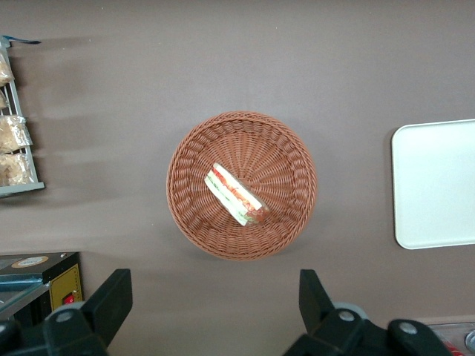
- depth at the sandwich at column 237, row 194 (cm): 52.1
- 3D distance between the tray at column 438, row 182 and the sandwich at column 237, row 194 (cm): 43.4
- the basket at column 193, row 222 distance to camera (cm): 59.3
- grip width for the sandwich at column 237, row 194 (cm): 5.4
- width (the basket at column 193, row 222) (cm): 29.2
